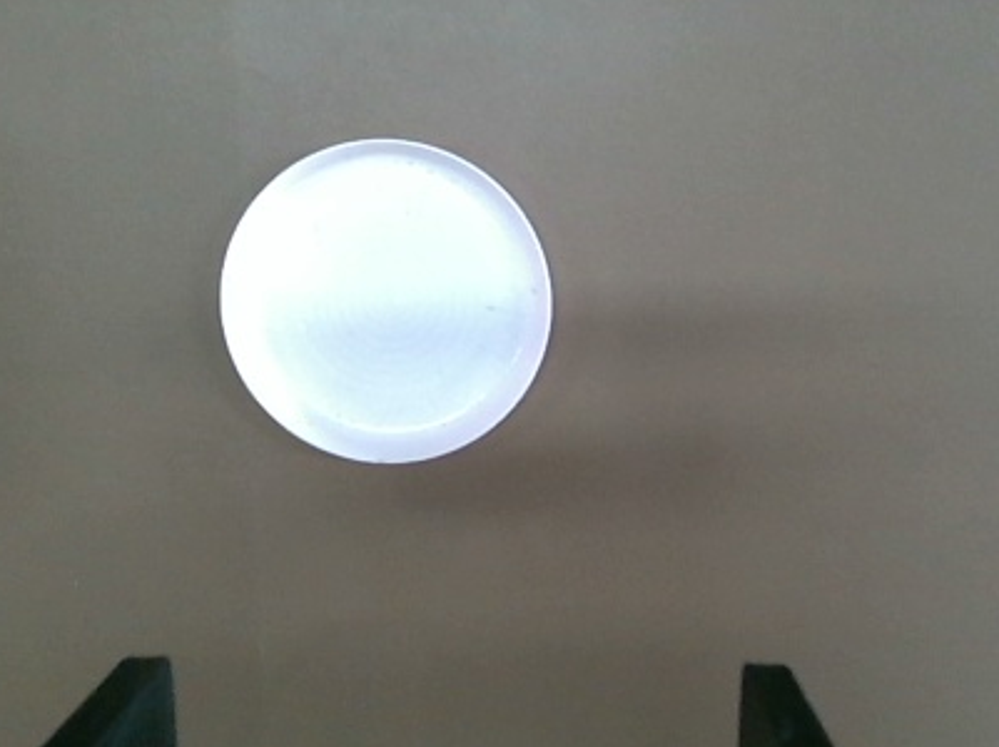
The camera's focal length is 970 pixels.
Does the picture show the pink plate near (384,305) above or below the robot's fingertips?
above
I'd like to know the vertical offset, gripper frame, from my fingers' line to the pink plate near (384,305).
up by 3.2 cm
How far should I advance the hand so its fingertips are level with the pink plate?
40.1 cm
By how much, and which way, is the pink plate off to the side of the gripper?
left by 7.0 cm
